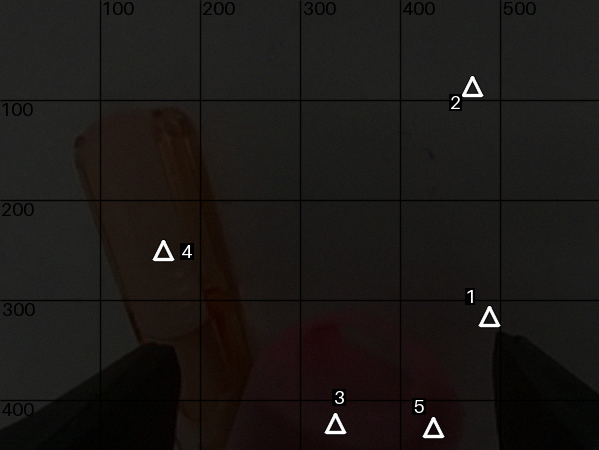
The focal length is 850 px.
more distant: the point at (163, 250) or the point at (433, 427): point at (163, 250)
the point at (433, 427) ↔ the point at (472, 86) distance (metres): 0.064
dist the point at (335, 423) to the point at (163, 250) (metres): 0.057
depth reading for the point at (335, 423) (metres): 0.145
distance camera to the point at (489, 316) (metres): 0.166
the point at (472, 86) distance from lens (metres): 0.160
